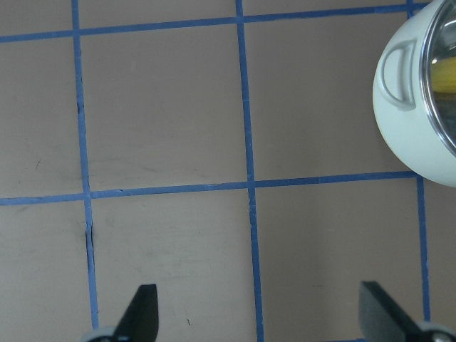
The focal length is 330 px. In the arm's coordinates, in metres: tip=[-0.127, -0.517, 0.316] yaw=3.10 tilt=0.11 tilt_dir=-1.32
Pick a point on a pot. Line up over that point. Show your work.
Pot: at (414, 96)
Going straight down, the gripper lands at: (246, 213)
Gap right in the image ≈ 0.177 m
Gap up in the image ≈ 0.135 m
Image right, in the arm's axes = (cos(yaw), sin(yaw)) = (cos(3.10), sin(3.10)) = (-0.999, 0.042)
Image up, in the arm's axes = (-sin(yaw), cos(yaw)) = (-0.042, -0.999)
Move = gap right × image right + gap up × image up = 0.177 × (-0.999, 0.042) + 0.135 × (-0.042, -0.999) = (-0.182, -0.127) m
New position = tip + move = (-0.127, -0.517) + (-0.182, -0.127) = (-0.309, -0.644) m
Length of the move = √((-0.182)² + (-0.127)²) = 0.222 m
Lined up before moving (within 0.02 m)? 0.222 ≥ 0.02, so no
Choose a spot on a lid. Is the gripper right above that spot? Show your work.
Lid: at (444, 92)
Going straight down, the gripper lands at: (246, 213)
Gap right in the image ≈ 0.244 m
Gap up in the image ≈ 0.153 m
Image right, in the arm's axes = (cos(yaw), sin(yaw)) = (cos(3.10), sin(3.10)) = (-0.999, 0.042)
Image up, in the arm's axes = (-sin(yaw), cos(yaw)) = (-0.042, -0.999)
Move = gap right × image right + gap up × image up = 0.244 × (-0.999, 0.042) + 0.153 × (-0.042, -0.999) = (-0.250, -0.143) m
New position = tip + move = (-0.127, -0.517) + (-0.250, -0.143) = (-0.377, -0.660) m
Length of the move = √((-0.250)² + (-0.143)²) = 0.288 m
Lined up (within 0.02 m)? 0.288 ≥ 0.02, so no
